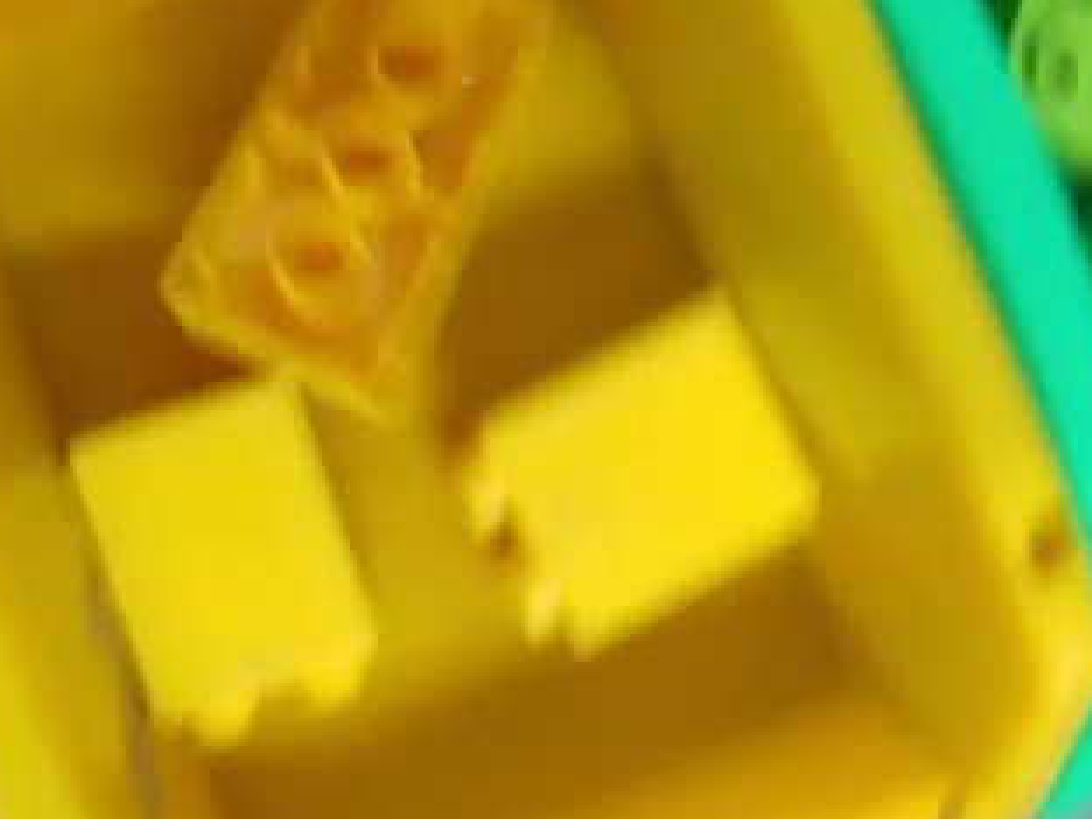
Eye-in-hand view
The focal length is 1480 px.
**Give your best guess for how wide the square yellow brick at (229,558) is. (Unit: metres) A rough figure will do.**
0.03

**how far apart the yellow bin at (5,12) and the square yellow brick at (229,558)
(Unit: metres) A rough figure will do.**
0.08

